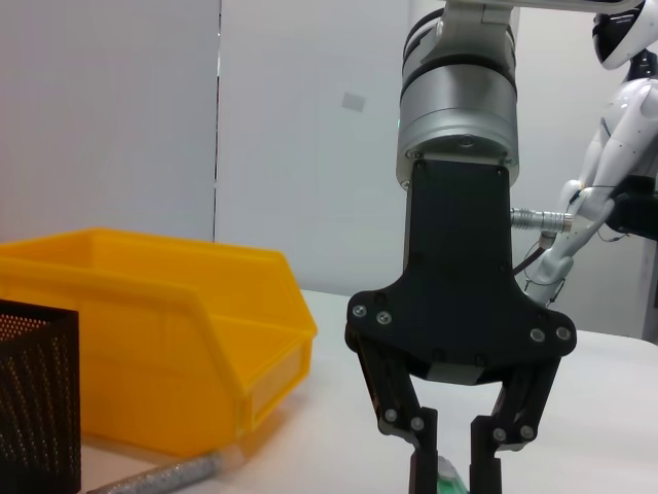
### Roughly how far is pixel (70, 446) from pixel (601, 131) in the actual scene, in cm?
about 200.0cm

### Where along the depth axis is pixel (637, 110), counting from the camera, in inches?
about 69.8in

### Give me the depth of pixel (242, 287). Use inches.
about 20.3in

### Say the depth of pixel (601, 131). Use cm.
about 200.5cm

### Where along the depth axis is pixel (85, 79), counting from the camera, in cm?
about 63.2cm

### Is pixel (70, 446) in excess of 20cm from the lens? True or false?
true

